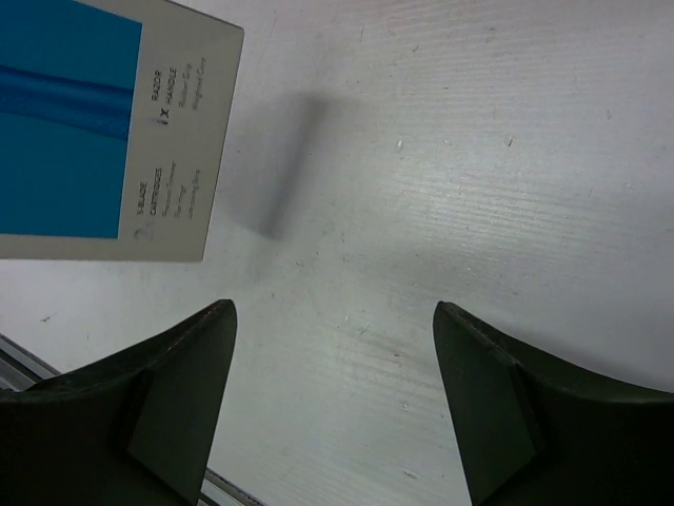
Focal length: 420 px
Input: which is deeper the surface at (163, 207) or the surface at (46, 297)
Output: The surface at (46, 297).
Input: which is deeper the surface at (305, 59) or the surface at (646, 71)
Output: The surface at (305, 59).
Input: which is deeper the surface at (400, 483) or the surface at (147, 287)
Output: The surface at (147, 287).
Input: What's the depth of the surface at (284, 367) in this frame, in millimetres?
Output: 240 mm.
Input: What distance separates the surface at (646, 71) from the surface at (147, 287), in millimetres?
Output: 315 mm.
Input: What's the 3D distance the surface at (163, 207) to the surface at (284, 367), in millimetres?
Output: 111 mm.
Input: Roughly how far is the surface at (46, 297) from the surface at (400, 483) in the actual scene, in millimetres?
Output: 356 mm.
